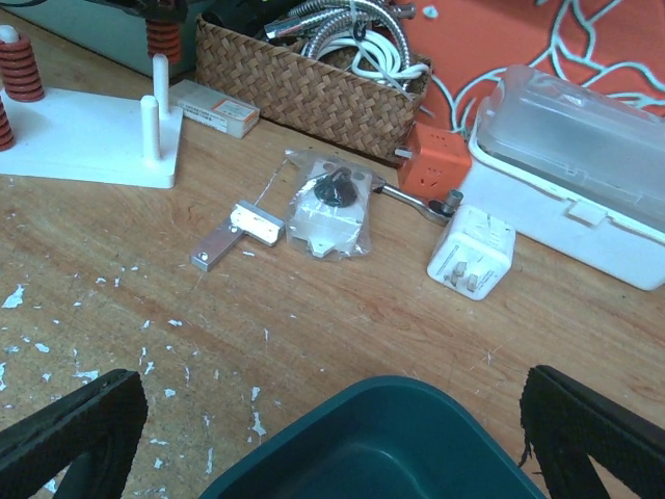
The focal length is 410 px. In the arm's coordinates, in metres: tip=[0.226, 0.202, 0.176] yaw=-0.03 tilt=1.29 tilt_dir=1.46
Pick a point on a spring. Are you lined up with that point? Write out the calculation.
Spring: at (162, 33)
Spot straight below the gripper: below the image
Offset right in the image ≈ -0.145 m
Offset up in the image ≈ 0.346 m
Image right, in the arm's axes = (cos(yaw), sin(yaw)) = (cos(-0.03), sin(-0.03)) = (1.000, -0.030)
Image up, in the arm's axes = (-sin(yaw), cos(yaw)) = (0.030, 1.000)
Move = offset right × image right + offset up × image up = -0.145 × (1.000, -0.030) + 0.346 × (0.030, 1.000) = (-0.135, 0.350) m
Goal = tip + move = (0.226, 0.202) + (-0.135, 0.350) = (0.091, 0.552) m
Length of the move = √((-0.135)² + 0.350²) = 0.375 m
Lined up (within 0.02 m)? 0.375 ≥ 0.02, so no
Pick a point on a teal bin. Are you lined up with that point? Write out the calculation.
Teal bin: at (389, 439)
Spot straight below the gripper: below the image
Offset right in the image ≈ 0.076 m
Offset up in the image ≈ 0.050 m
Image right, in the arm's axes = (cos(yaw), sin(yaw)) = (cos(-0.03), sin(-0.03)) = (1.000, -0.030)
Image up, in the arm's axes = (-sin(yaw), cos(yaw)) = (0.030, 1.000)
Move = offset right × image right + offset up × image up = 0.076 × (1.000, -0.030) + 0.050 × (0.030, 1.000) = (0.077, 0.048) m
Goal = tip + move = (0.226, 0.202) + (0.077, 0.048) = (0.303, 0.250) m
Length of the move = √(0.077² + 0.048²) = 0.091 m
Lined up (within 0.02 m)? 0.091 ≥ 0.02, so no
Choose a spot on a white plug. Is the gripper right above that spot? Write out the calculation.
White plug: at (472, 257)
Spot straight below the gripper: below the image
Offset right in the image ≈ 0.151 m
Offset up in the image ≈ 0.194 m
Image right, in the arm's axes = (cos(yaw), sin(yaw)) = (cos(-0.03), sin(-0.03)) = (1.000, -0.030)
Image up, in the arm's axes = (-sin(yaw), cos(yaw)) = (0.030, 1.000)
Move = offset right × image right + offset up × image up = 0.151 × (1.000, -0.030) + 0.194 × (0.030, 1.000) = (0.157, 0.189) m
Goal = tip + move = (0.226, 0.202) + (0.157, 0.189) = (0.383, 0.391) m
Length of the move = √(0.157² + 0.189²) = 0.246 m
Lined up (within 0.02 m)? 0.246 ≥ 0.02, so no
